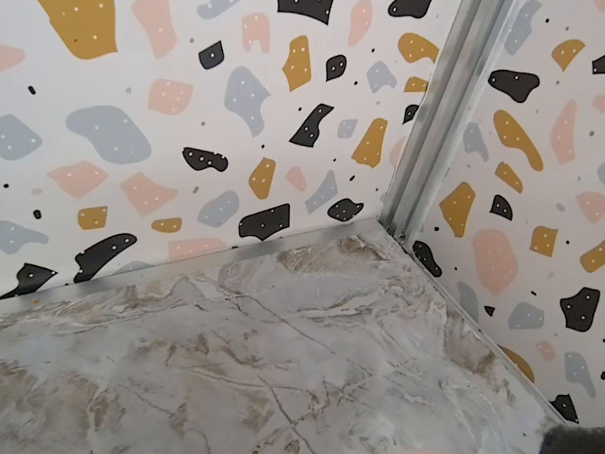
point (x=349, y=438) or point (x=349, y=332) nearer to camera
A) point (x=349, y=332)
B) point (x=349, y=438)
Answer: B)
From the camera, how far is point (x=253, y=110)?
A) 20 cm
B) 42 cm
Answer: B)
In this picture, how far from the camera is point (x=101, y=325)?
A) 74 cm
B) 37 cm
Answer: B)
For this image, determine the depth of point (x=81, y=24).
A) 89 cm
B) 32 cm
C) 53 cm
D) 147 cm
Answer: B)
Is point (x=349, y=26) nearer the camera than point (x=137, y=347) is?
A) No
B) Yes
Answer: A)
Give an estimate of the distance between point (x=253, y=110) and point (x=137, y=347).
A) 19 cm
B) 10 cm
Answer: A)
